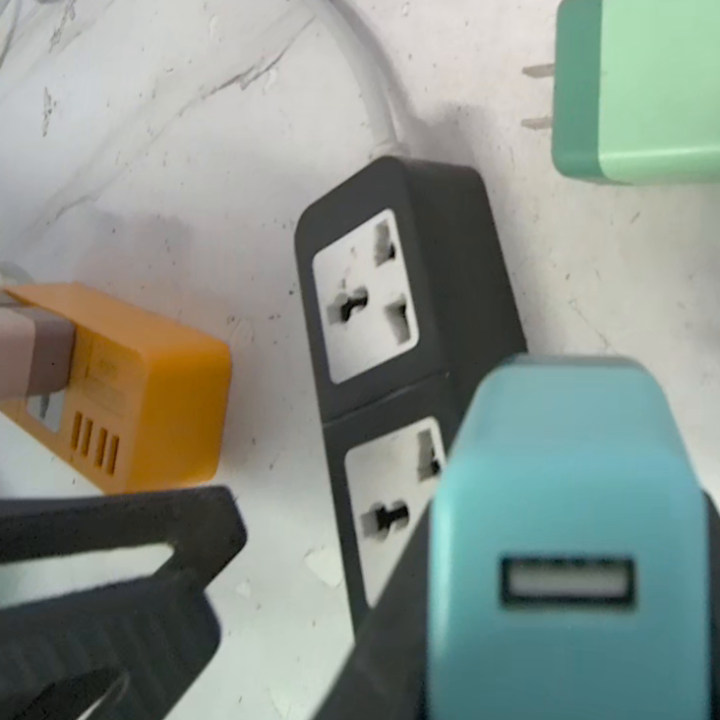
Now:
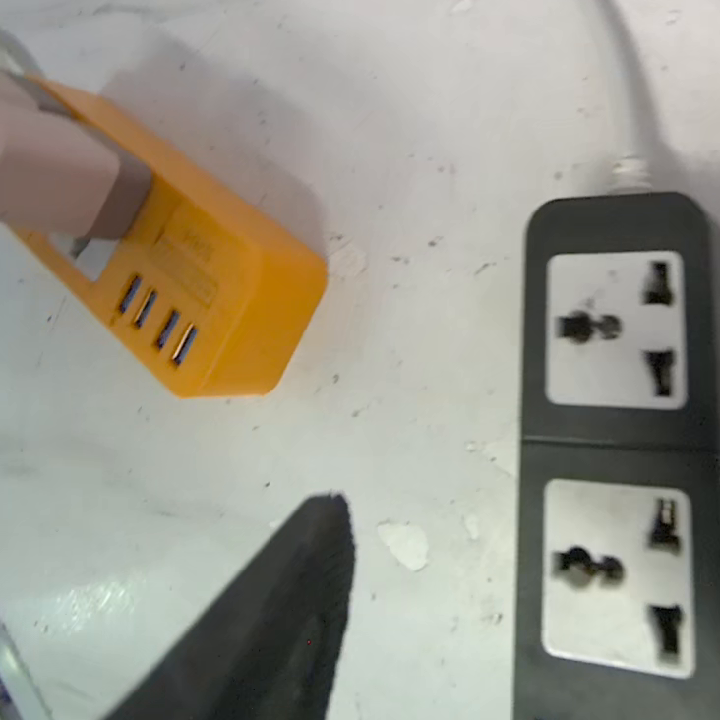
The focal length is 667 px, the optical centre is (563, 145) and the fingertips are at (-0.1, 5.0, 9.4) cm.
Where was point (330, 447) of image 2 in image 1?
[259, 503]
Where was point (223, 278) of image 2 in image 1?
[127, 388]
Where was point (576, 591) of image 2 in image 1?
[381, 542]
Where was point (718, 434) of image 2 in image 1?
[446, 353]
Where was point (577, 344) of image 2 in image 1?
[344, 324]
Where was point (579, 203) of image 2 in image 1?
[323, 201]
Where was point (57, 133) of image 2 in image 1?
out of view
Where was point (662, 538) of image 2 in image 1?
[429, 467]
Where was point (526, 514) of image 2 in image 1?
[338, 491]
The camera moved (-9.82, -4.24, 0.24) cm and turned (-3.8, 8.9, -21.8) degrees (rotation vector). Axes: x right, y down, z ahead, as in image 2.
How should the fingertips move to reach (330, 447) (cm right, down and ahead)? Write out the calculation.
Match in image 1: (259, 503)
Lens distortion: small
Corrected for the turn = (259, 503) rotated by (3.8, -8.9, 21.8) degrees = (20, 315)
Disparity in x = 20 - 330 = -310 px
Pixels from centre = 20 - 563 = -543 px
Depth = (focal length × move right - pixels from centre × move ahead) / disparity = (667 × (-9.82) - (-543) × 0.24) / (-310) = (-6549.94 - (-130.32)) / (-310) = -6419.62 / (-310) = 20.7 cm
Right of the camera ≈ -7.2 cm
Down from the camera ≈ 8.8 cm
Offset = (right, down, depth) - fingertips = (-7.2, 8.8, 20.7) - (-0.1, 5.0, 9.4) = (-7.1, 3.8, 11.3) cm
Between the fingers? no
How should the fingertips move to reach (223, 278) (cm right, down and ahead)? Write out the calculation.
Match in image 1: (127, 388)
Lens distortion: small
Corrected for the turn = (127, 388) rotated by (3.8, -8.9, 21.8) degrees = (-91, 149)
Disparity in x = -91 - 223 = -314 px
Pixels from centre = -91 - 563 = -654 px
Depth = (focal length × move right - pixels from centre × move ahead) / disparity = (667 × (-9.82) - (-654) × 0.24) / (-314) = (-6549.94 - (-156.96)) / (-314) = -6392.98 / (-314) = 20.4 cm
Right of the camera ≈ -10.4 cm
Down from the camera ≈ 3.8 cm
Offset = (right, down, depth) - fingertips = (-10.4, 3.8, 20.4) - (-0.1, 5.0, 9.4) = (-10.3, -1.2, 11.0) cm
Between the fingers? no
